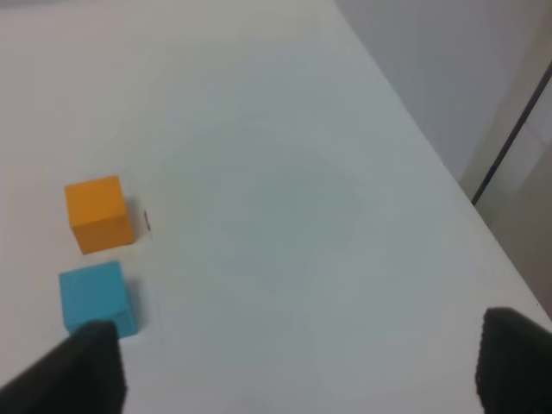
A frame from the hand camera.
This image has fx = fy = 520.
Q1. The sky-blue cube at pixel <95, 295>, left or right of the fingertips, and how much in metres?
A1. Left 0.122 meters

Q2. Does the orange cube at pixel <97, 207> appear on the right-hand side relative to the gripper? Yes or no?
A2. No

